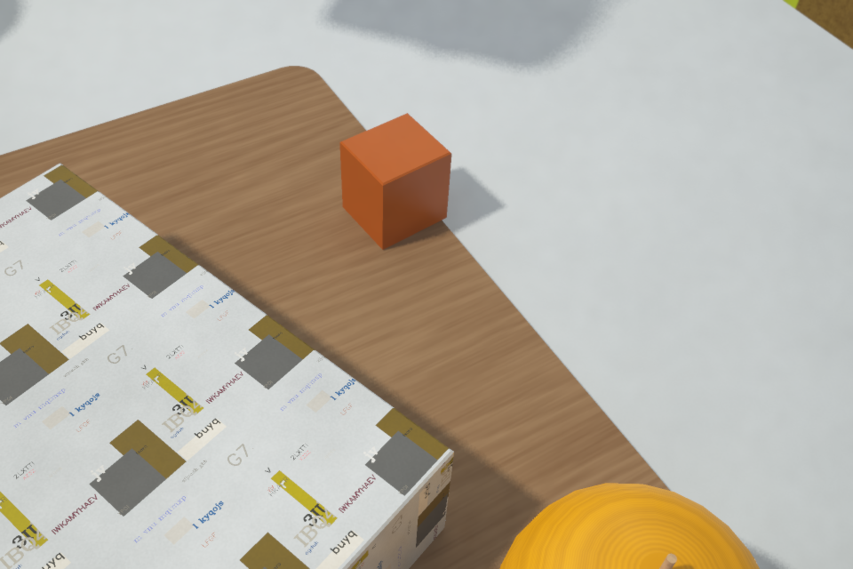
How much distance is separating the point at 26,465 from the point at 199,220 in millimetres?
167

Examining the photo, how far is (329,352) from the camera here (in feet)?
1.19

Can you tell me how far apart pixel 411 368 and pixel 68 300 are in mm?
133

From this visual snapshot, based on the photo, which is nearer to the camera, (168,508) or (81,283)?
(168,508)

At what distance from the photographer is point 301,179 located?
42.8cm

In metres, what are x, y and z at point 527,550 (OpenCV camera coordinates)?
(0.028, 0.075, 0.248)

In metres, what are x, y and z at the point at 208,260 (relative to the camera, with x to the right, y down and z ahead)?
(-0.097, -0.011, 0.391)

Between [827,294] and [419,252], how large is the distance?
185mm

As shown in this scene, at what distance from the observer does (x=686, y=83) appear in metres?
0.49

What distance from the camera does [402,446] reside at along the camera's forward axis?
0.27m

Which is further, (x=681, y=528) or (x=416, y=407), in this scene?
(x=416, y=407)

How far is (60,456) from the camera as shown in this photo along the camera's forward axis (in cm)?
26.5

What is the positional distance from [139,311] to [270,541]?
0.322 ft

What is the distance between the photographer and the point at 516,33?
0.52 metres

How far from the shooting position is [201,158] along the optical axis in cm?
43.4

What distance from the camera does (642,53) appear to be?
511 mm
